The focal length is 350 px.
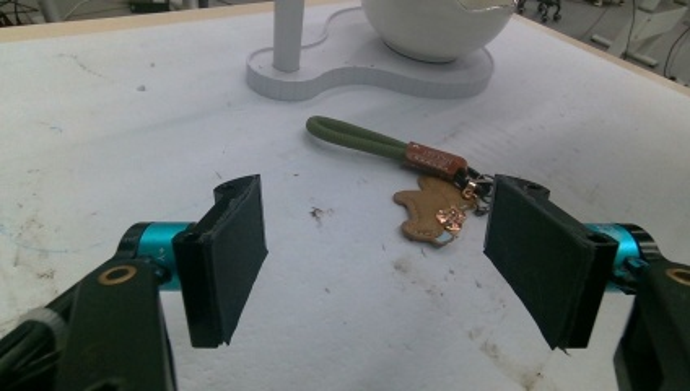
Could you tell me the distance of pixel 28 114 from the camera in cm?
20.1

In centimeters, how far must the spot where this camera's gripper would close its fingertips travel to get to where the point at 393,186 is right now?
10.2

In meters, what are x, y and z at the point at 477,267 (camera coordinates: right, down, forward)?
(0.068, 0.037, 0.180)

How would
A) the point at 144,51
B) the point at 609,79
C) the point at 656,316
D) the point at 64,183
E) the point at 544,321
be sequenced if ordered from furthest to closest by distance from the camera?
the point at 609,79 → the point at 144,51 → the point at 64,183 → the point at 544,321 → the point at 656,316

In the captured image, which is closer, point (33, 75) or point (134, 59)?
point (33, 75)

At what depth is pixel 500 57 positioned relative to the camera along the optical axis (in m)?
0.398

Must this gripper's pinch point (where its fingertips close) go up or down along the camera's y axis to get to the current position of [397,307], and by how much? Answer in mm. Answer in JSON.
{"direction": "down", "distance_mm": 42}

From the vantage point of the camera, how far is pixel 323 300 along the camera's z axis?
15.3 cm

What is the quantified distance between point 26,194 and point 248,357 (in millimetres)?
132

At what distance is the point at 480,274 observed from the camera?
17.8 centimetres

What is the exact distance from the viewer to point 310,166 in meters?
0.212

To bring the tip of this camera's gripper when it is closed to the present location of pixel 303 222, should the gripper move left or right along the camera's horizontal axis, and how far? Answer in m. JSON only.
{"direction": "left", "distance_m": 0.031}

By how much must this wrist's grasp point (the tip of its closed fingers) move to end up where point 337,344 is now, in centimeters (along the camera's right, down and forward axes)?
(-1.3, 5.2, 2.7)

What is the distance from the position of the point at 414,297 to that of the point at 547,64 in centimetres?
38.1

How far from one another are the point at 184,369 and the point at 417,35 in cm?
27.5

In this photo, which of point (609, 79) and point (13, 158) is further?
point (609, 79)

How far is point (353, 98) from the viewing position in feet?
0.908

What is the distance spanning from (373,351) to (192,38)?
29.0cm

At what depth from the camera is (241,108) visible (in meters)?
0.242

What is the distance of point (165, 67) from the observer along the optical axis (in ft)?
0.858

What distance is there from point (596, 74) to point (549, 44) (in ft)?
0.258

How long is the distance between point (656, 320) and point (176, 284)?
93 millimetres

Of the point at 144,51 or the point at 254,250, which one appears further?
the point at 144,51

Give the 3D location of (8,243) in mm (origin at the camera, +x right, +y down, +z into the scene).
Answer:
(-140, 20, 146)

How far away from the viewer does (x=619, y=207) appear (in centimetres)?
23.9

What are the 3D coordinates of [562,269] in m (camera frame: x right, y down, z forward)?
(0.047, 0.016, 0.076)

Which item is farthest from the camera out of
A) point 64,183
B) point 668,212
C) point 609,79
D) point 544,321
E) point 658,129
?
point 609,79
